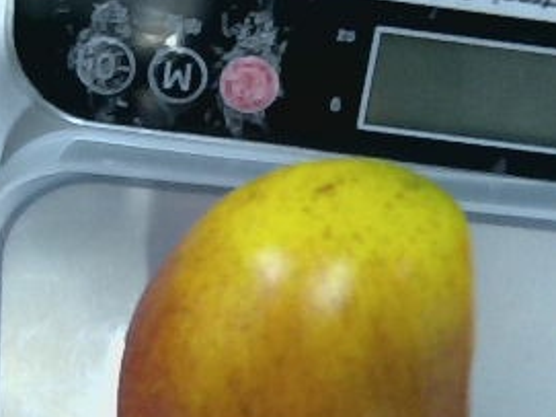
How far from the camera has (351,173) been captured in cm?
15.4

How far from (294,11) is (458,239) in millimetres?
58

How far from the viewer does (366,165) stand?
0.518 ft

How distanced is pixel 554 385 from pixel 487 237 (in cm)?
3.8

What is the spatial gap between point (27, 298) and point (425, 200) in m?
0.084

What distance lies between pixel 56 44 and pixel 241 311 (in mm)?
73

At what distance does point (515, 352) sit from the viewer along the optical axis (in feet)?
0.656

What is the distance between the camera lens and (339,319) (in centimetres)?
14.2

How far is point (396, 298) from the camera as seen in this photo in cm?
14.5

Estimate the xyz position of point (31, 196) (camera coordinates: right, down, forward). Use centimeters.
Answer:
(-4.7, -0.2, 18.1)

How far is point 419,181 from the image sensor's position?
0.158 metres

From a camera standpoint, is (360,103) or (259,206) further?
(360,103)

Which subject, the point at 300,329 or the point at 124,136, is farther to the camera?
the point at 124,136

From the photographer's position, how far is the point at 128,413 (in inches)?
6.20

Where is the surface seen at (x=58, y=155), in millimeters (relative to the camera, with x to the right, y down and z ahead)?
(-43, -10, 183)

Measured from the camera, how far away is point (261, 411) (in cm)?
14.2

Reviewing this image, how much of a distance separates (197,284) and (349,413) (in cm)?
3.0

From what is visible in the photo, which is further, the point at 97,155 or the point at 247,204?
the point at 97,155

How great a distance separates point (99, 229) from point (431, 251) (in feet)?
0.224

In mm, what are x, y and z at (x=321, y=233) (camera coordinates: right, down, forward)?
(6, 4, 145)

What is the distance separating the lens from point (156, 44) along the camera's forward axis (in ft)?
0.606
